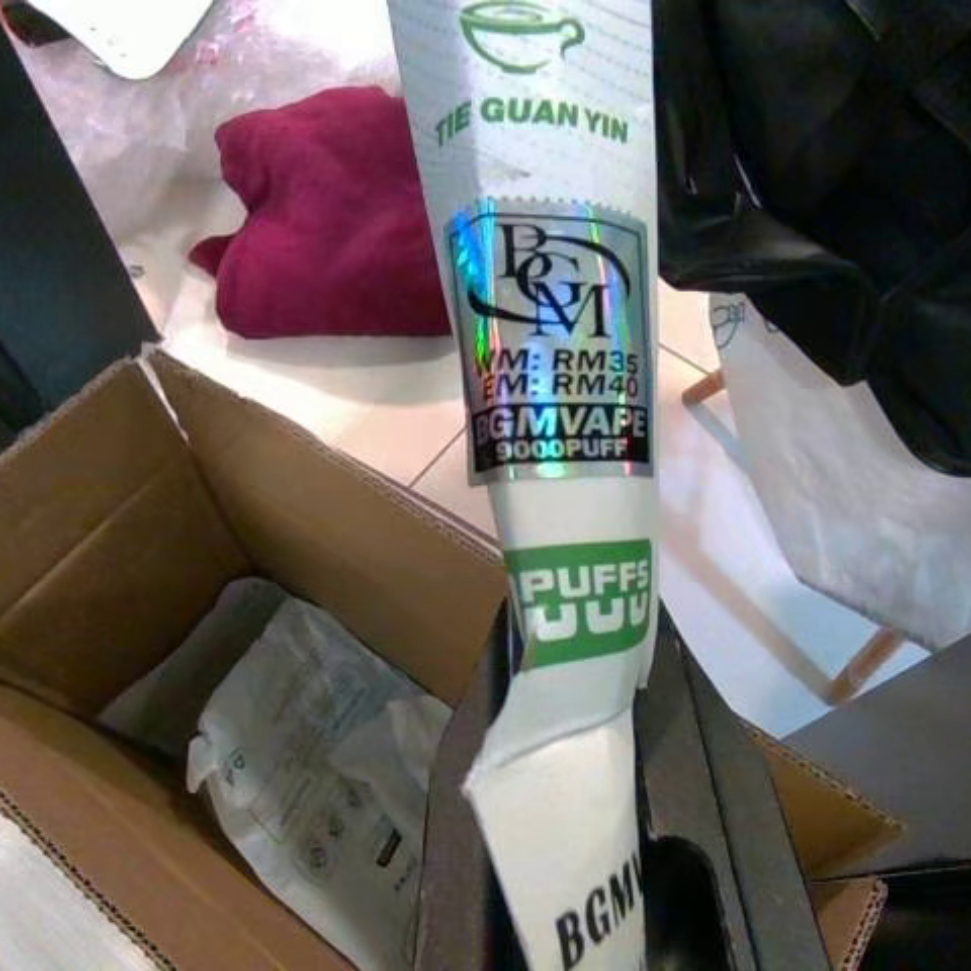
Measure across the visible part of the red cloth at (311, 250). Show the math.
True size ≈ 23.3 cm
Endpoints: (283, 107), (327, 333)
Size in the image = √((327 - 283)² + (333 - 107)²) = 230 px
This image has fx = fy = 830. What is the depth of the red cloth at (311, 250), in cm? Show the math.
Depth = focal length × true size / size in the image = 830 × 23.3 / 230 = 84.1 cm
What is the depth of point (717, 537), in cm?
83.6
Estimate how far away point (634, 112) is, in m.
0.068
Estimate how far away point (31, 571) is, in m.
0.421
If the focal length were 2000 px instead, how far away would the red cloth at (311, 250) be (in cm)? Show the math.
Depth = focal length × true size / size in the image = 2000 × 23.3 / 230 = 202.6 cm
